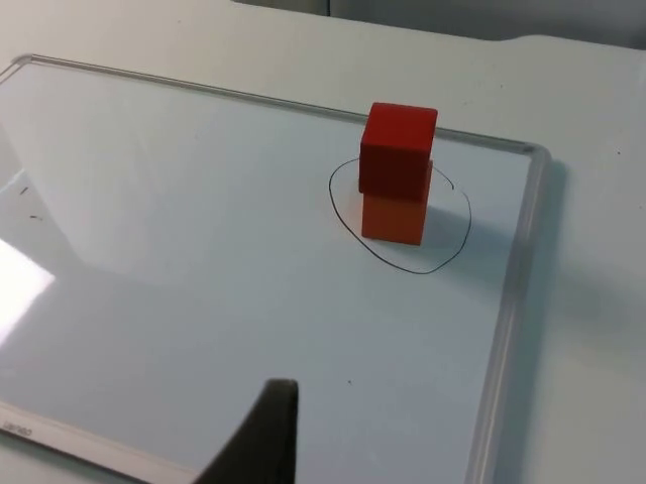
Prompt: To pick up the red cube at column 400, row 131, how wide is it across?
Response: 4.8cm

